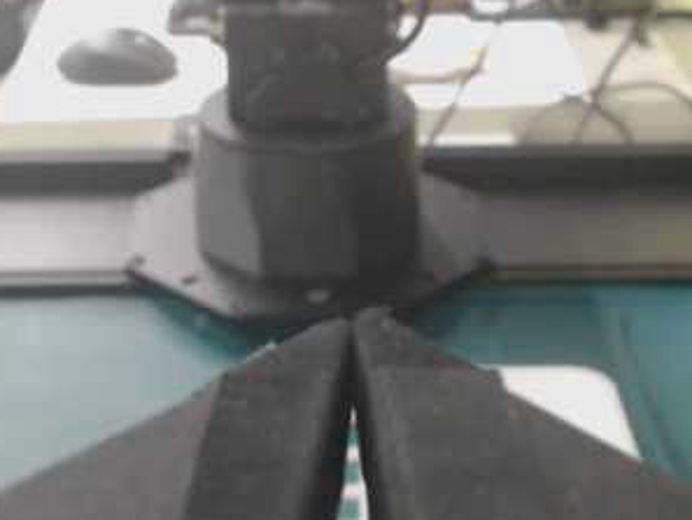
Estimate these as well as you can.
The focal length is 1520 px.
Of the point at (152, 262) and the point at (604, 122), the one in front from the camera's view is the point at (152, 262).
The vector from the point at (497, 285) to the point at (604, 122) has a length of 41.7 cm.
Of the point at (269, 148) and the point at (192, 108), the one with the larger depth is the point at (192, 108).
